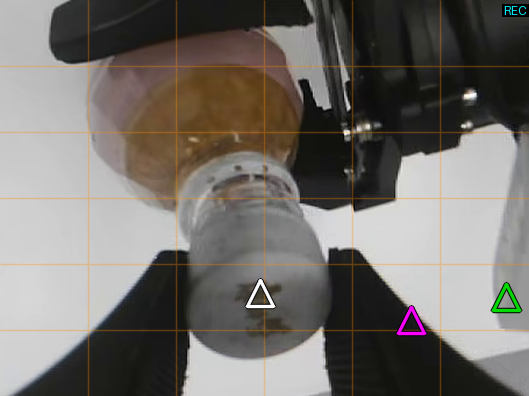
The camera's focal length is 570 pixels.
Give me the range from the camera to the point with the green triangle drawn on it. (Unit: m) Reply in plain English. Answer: The camera is separated from the point with the green triangle drawn on it by 0.151 m.
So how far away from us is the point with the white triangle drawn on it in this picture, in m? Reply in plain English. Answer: The distance from the camera to the point with the white triangle drawn on it is 0.104 m.
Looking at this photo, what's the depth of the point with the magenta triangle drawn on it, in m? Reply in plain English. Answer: By my estimate, the point with the magenta triangle drawn on it is 0.090 m from the camera.
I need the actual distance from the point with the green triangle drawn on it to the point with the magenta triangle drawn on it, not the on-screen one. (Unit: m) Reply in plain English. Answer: The distance separating the point with the green triangle drawn on it and the point with the magenta triangle drawn on it is roughly 0.073 m.
